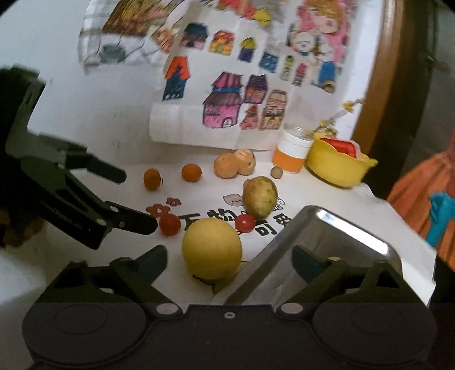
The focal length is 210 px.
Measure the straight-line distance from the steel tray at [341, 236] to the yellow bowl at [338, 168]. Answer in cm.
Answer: 21.5 centimeters.
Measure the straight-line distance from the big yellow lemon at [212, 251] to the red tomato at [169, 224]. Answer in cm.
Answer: 7.5 centimeters.
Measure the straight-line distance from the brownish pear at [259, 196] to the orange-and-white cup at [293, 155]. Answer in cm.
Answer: 23.8 centimeters.
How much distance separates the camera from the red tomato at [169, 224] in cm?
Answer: 22.8 centimeters.
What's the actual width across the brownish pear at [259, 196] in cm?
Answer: 5.1 centimeters.
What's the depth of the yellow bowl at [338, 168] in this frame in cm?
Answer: 46.6 centimeters.
